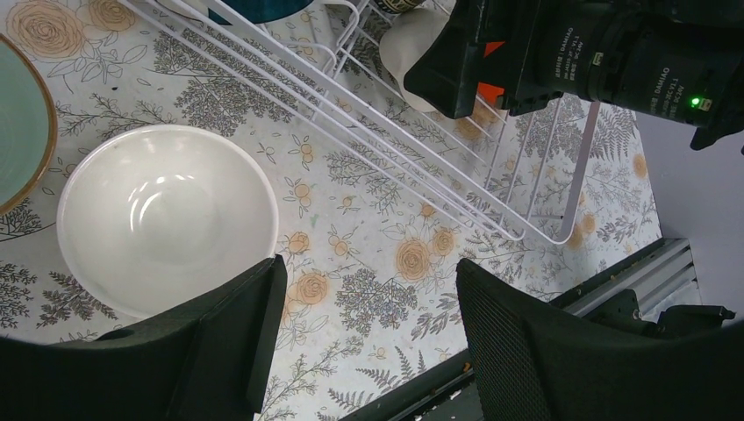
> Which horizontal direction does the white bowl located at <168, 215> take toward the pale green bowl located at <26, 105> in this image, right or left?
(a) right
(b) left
(b)
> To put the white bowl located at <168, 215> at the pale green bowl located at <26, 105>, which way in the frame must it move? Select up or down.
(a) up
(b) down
(a)
